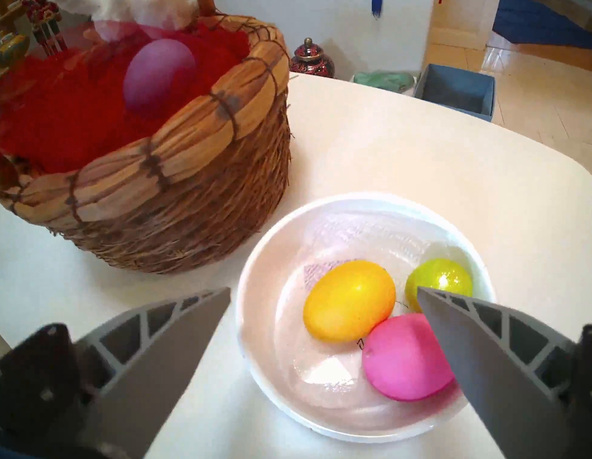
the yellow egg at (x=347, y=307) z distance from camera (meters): 0.153
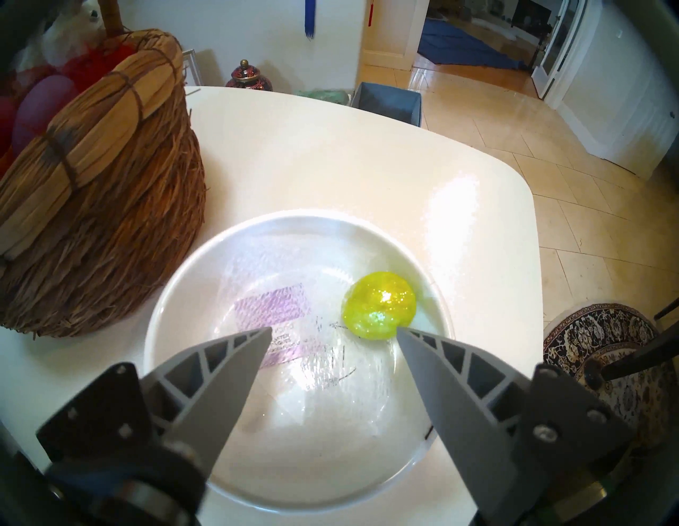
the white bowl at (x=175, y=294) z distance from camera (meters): 0.119
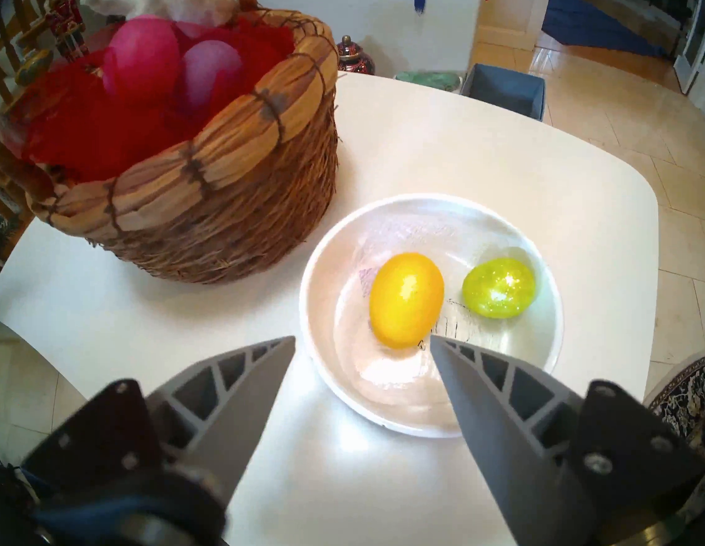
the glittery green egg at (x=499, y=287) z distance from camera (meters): 0.160
